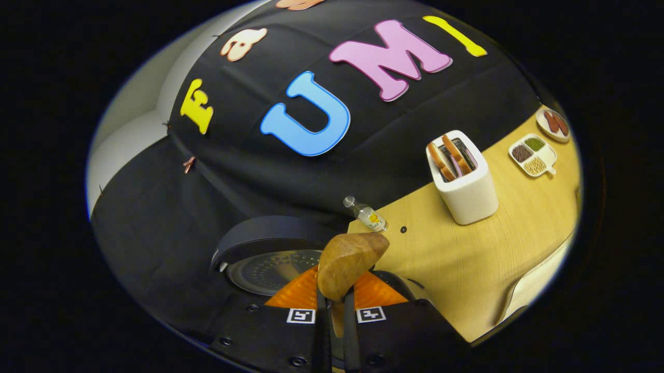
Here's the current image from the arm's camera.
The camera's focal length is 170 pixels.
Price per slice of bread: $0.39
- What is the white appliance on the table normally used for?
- Toasting bread
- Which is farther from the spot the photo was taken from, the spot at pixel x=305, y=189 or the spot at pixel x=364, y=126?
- The spot at pixel x=305, y=189
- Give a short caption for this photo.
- Robot gripper at a breakfast table
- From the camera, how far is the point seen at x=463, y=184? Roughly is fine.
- 24 cm
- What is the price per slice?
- $0.39
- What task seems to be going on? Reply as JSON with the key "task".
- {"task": "picking up or moving a brown object with a gripper"}
